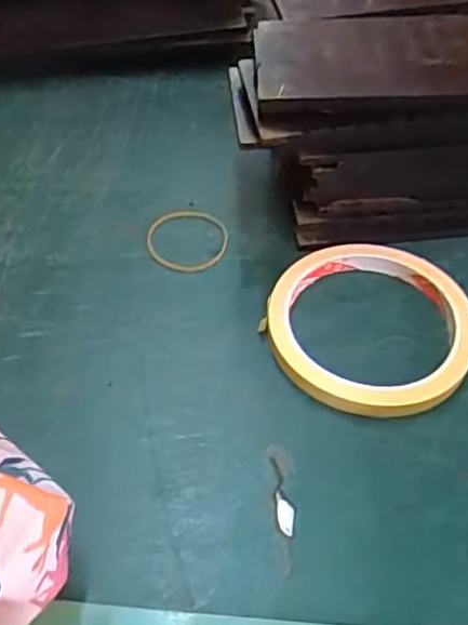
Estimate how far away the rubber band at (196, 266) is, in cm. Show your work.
Opposite edges: (145, 241), (229, 241)
True size ≈ 4.5 cm
Size in pixels = 229 - 145 = 84 px
Focal length ≈ 680 px
Distance = focal length * true size / size in pixels = 680 * 4.5 / 84 = 36.4 cm
